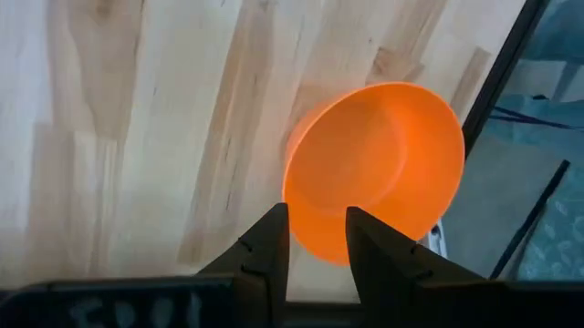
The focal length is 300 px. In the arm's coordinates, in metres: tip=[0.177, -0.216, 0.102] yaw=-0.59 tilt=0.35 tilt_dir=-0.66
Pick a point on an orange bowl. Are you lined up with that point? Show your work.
Orange bowl: at (376, 148)
Going straight down, the gripper lands at: (259, 145)
Gap right in the picture ≈ 0.083 m
Gap up in the picture ≈ -0.008 m
Picture right, in the arm's axes = (cos(yaw), sin(yaw)) = (cos(-0.59), sin(-0.59)) = (0.831, -0.556)
Picture up, in the arm's axes = (-sin(yaw), cos(yaw)) = (0.556, 0.831)
Move = gap right × picture right + gap up × picture up = 0.083 × (0.831, -0.556) + (-0.008) × (0.556, 0.831) = (0.065, -0.053) m
New position = tip + move = (0.177, -0.216) + (0.065, -0.053) = (0.242, -0.269) m
Length of the move = √(0.065² + (-0.053)²) = 0.084 m
Lined up (within 0.02 m)? 0.084 ≥ 0.02, so no
